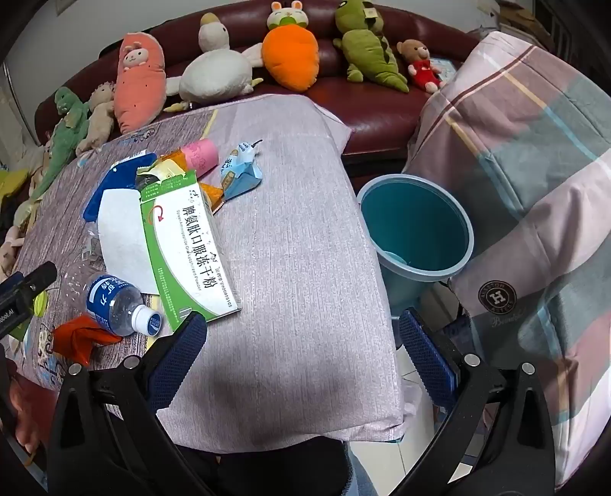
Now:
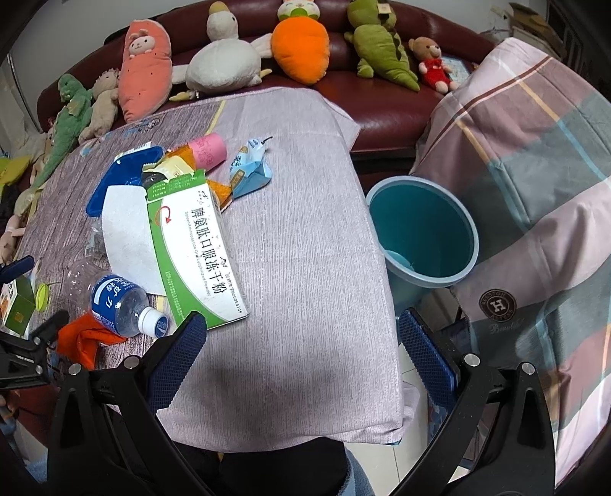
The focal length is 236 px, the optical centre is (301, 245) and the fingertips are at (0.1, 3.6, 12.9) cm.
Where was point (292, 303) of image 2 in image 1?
[283, 297]
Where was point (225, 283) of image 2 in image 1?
[215, 277]
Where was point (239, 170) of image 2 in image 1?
[229, 171]
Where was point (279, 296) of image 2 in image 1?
[271, 291]
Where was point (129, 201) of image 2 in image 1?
[124, 203]
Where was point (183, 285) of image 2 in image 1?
[175, 281]
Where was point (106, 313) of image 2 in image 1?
[100, 311]
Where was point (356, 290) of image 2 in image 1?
[347, 283]
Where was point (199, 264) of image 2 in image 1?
[190, 260]
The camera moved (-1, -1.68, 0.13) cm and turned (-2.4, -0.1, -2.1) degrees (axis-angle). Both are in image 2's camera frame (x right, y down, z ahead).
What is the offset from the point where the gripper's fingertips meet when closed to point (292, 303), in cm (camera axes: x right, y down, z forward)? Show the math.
Same point in image 1: (283, 297)
Lens distortion: small
With the camera's turn undone = (283, 297) rotated by (2.4, 0.1, 2.1) degrees = (282, 286)
Parallax in y = 286 - 303 = -17 px
Pixels from centre = 286 - 245 = 41 px
Depth = (focal length * move down - pixels from centre * move ahead) / parallax = (236 * (-1.68) - 41 * 0.13) / (-17) = (-396.48 - 5.33) / (-17) = -401.81 / (-17) = 23.6 cm
Right of the camera = (x - centre x) * depth / focal length = (292 - 301) * 23.6 / 236 = -0.9 cm
Down from the camera = (y - centre y) * depth / focal length = (303 - 245) * 23.6 / 236 = 5.8 cm
From the fingertips = (right, down, depth) - fingertips = (-0.9, 5.8, 23.6) - (0.1, 3.6, 12.9) = (-1.0, 2.2, 10.7) cm
Would closing now pinch that exact spot? no
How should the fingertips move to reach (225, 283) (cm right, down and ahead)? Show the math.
Same point in image 1: (215, 277)
Lens distortion: small
With the camera's turn undone = (215, 277) rotated by (2.4, 0.1, 2.1) degrees = (215, 264)
Parallax in y = 264 - 283 = -19 px
Pixels from centre = 264 - 245 = 19 px
Depth = (focal length * move down - pixels from centre * move ahead) / parallax = (236 * (-1.68) - 19 * 0.13) / (-19) = (-396.48 - 2.47) / (-19) = -398.95 / (-19) = 21.0 cm
Right of the camera ≈ -7.1 cm
Down from the camera ≈ 3.5 cm
From the fingertips = (right, down, depth) - fingertips = (-7.1, 3.5, 21.0) - (0.1, 3.6, 12.9) = (-7.2, -0.1, 8.1) cm
Would closing now pinch that exact spot? no
